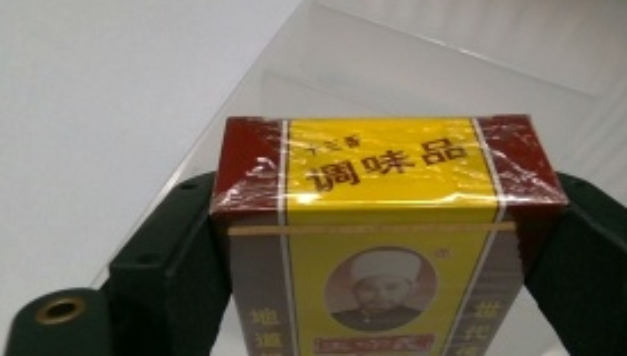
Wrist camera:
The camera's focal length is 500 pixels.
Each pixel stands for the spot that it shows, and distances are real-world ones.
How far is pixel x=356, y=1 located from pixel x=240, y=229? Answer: 19.0 centimeters
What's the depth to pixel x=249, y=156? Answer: 8.6 centimeters
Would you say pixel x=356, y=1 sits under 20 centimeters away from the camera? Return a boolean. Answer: false
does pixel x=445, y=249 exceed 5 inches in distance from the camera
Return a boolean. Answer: false
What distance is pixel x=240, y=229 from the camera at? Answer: 8.1 centimeters
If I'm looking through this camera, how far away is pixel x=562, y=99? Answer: 19.7 centimeters
